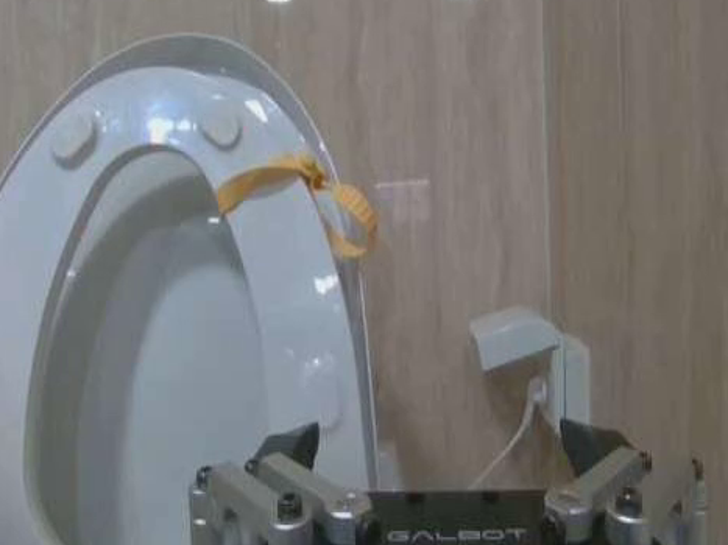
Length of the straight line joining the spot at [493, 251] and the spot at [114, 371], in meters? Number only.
0.524
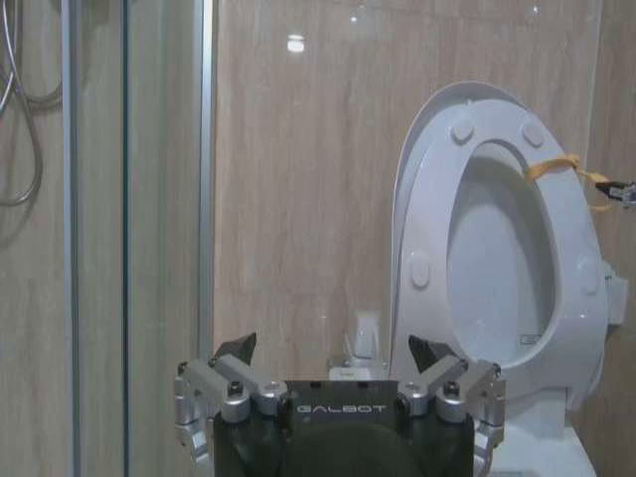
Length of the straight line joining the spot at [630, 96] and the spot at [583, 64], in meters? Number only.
0.145
